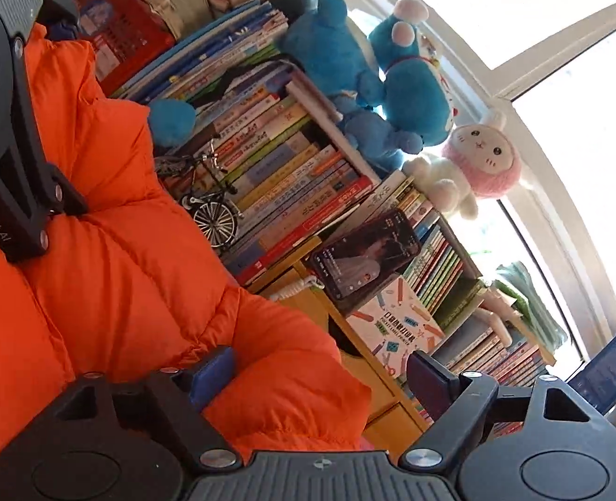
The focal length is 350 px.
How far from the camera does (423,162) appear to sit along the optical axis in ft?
1.709

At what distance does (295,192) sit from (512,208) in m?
0.465

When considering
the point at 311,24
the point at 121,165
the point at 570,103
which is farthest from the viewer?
the point at 570,103

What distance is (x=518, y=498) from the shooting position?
3.9 cm

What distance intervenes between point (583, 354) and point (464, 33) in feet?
2.652

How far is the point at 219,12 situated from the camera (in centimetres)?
44.9

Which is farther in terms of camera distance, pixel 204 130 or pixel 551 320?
pixel 551 320

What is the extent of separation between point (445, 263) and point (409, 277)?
6.2 cm

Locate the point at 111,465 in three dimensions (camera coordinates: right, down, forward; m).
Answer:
(-0.037, 0.039, 0.048)

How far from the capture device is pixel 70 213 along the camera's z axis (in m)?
0.132

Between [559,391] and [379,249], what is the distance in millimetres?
413

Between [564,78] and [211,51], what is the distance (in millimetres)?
808

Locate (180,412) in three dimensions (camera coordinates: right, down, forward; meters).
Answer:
(-0.029, 0.036, 0.069)

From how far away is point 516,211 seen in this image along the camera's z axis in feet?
2.066

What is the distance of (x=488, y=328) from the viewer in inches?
18.39

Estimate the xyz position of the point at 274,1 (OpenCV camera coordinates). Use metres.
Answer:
(-0.056, -0.387, 0.441)

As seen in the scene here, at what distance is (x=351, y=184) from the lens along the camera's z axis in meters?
0.464

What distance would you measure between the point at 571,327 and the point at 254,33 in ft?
2.863

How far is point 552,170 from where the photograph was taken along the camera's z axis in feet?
1.972

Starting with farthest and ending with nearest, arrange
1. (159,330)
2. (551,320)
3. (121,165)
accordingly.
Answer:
(551,320) → (121,165) → (159,330)

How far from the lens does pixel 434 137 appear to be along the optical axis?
494 mm

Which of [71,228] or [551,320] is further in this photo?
[551,320]

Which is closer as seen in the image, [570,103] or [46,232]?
[46,232]
